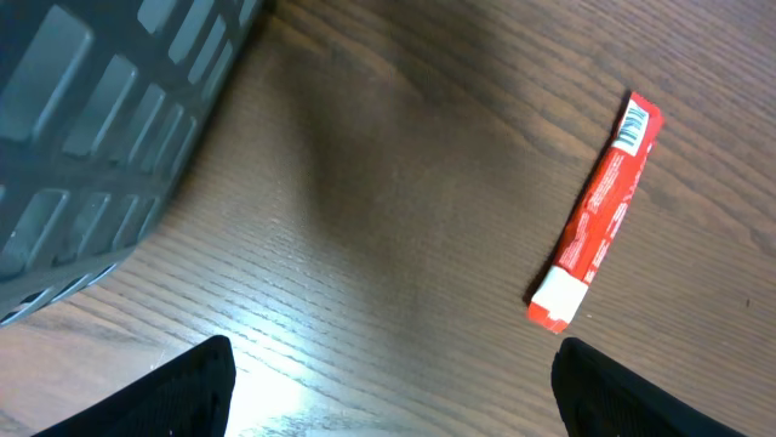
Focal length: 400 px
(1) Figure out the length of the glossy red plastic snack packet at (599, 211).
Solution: About 0.155 m.
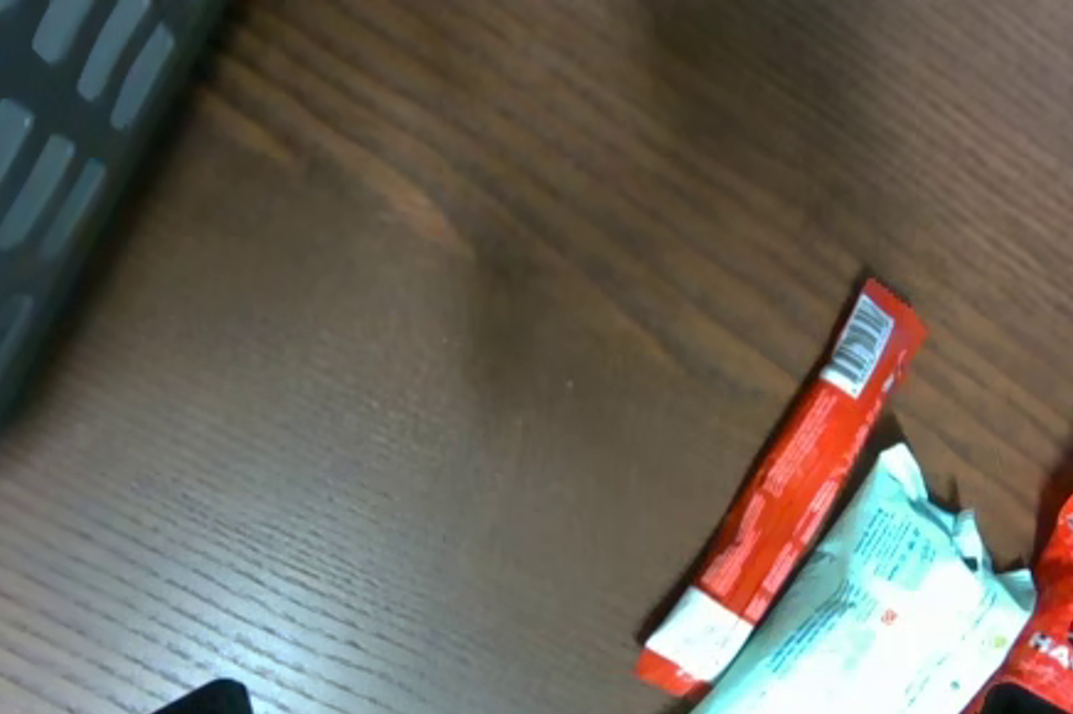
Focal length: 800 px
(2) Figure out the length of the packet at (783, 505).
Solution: About 0.154 m.
